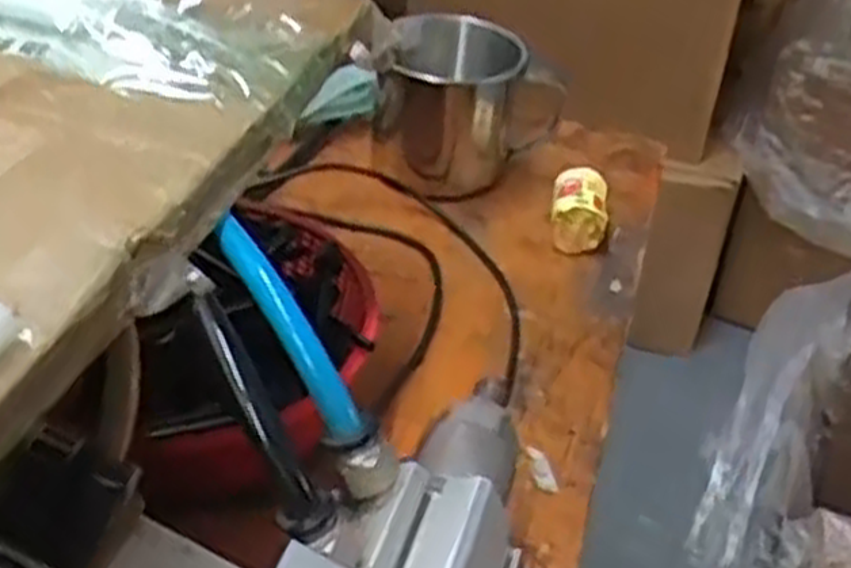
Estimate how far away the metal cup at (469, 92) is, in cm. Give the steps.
Edge pixels: (377, 104), (563, 103)
Real size ≈ 9.3 cm
Size in pixels = √((563 - 377)² + (104 - 103)²) = 186 px
Focal length ≈ 1090 px
Distance = focal length × real size / size in pixels = 1090 × 9.3 / 186 = 54.5 cm
